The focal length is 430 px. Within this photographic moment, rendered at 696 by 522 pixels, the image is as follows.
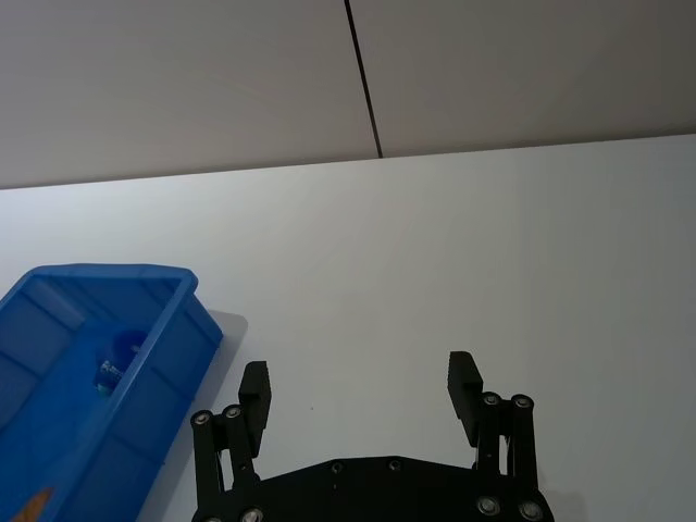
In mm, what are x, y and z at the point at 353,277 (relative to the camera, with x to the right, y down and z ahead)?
(8, 14, 374)

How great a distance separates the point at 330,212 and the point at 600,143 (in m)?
0.270

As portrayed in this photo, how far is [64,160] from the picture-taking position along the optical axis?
1.985ft

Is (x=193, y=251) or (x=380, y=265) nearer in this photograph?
(x=380, y=265)

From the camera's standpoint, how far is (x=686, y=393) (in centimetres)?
24.9

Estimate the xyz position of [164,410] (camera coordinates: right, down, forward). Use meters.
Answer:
(-0.127, 0.105, 0.299)

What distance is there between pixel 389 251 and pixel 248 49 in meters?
0.248

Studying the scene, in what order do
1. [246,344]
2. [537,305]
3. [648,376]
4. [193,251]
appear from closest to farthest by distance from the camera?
[648,376] → [537,305] → [246,344] → [193,251]

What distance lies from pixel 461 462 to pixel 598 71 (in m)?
0.342

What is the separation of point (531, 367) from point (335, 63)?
12.76 inches

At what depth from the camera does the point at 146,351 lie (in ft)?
0.910

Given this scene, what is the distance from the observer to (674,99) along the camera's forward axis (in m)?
0.371

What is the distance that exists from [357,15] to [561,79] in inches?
7.54

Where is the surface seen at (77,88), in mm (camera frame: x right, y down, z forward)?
(-320, -208, 508)

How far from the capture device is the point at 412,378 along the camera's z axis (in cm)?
29.7

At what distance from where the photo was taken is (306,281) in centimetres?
38.5

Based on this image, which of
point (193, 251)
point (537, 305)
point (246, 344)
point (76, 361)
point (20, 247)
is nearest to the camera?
point (537, 305)

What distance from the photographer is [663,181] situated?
35.3cm

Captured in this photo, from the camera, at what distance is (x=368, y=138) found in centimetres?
47.6

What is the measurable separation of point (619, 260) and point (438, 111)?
0.219 metres

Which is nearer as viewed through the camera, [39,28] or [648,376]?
[648,376]

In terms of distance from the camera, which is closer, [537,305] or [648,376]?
[648,376]

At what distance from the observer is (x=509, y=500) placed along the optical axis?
10.1cm
